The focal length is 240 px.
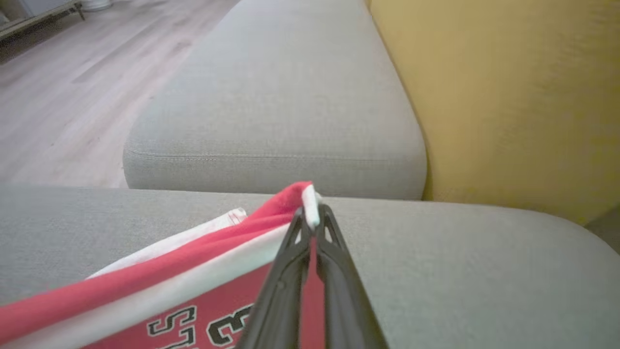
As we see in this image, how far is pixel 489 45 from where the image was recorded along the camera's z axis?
0.992 feet

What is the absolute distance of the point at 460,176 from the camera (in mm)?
377

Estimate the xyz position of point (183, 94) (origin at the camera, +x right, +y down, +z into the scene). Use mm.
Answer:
(-243, -193, 455)

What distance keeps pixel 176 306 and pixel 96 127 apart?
1260mm

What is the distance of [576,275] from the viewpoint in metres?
0.229

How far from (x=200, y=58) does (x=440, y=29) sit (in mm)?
512

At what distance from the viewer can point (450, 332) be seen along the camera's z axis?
0.614ft

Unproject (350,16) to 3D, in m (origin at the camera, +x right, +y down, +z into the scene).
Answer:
(0.131, -0.579, 0.767)

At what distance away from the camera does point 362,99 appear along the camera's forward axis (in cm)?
45.0

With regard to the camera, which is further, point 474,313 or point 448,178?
point 448,178

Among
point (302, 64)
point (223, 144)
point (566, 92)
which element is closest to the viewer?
point (566, 92)

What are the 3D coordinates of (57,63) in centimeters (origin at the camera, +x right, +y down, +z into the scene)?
(-160.3, -83.5, 142.3)

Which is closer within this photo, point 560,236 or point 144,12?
point 560,236

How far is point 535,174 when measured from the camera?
0.316 metres

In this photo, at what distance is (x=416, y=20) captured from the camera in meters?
0.532

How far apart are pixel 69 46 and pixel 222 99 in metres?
2.121

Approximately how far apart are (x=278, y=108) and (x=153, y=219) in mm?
266

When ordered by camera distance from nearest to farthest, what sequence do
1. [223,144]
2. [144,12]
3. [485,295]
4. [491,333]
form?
[491,333], [485,295], [223,144], [144,12]

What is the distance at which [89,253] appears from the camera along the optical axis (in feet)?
0.751

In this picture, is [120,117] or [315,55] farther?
[120,117]

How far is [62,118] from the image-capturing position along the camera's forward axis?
41.24 inches

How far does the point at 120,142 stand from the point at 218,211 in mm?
951

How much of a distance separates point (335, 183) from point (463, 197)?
20.7 centimetres
